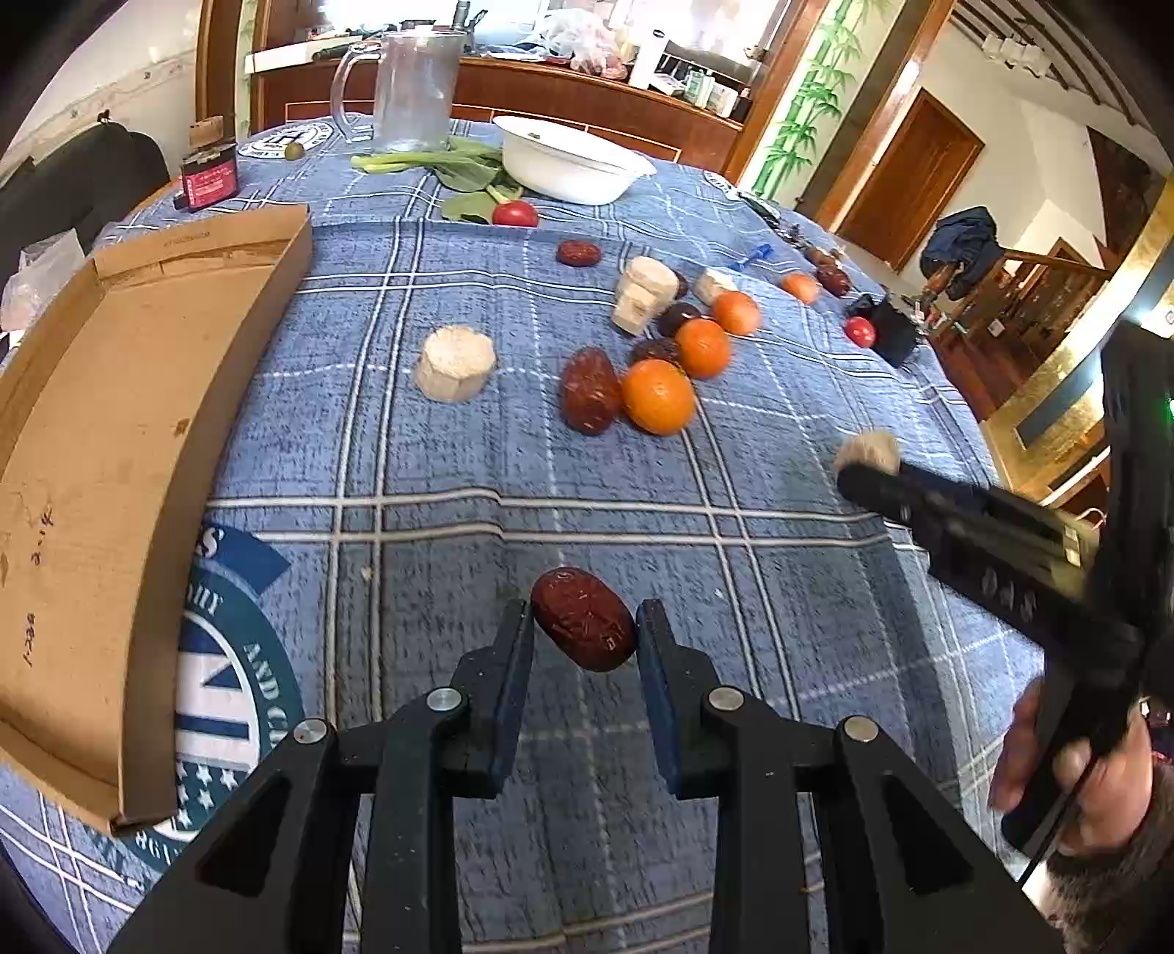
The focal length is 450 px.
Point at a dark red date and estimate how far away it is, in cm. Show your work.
Position in the image: (580, 614)
Endpoints: (544, 573), (624, 661)
Apparent size = sqrt((624 - 544)^2 + (661 - 573)^2) = 119 px
True size ≈ 3.2 cm
Depth = focal length * true size / apparent size = 450 * 3.2 / 119 = 12.1 cm
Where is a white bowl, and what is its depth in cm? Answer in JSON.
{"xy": [556, 160], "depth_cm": 28.1}
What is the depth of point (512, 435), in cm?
18.5
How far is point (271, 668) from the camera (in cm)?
11.3
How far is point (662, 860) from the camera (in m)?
0.11
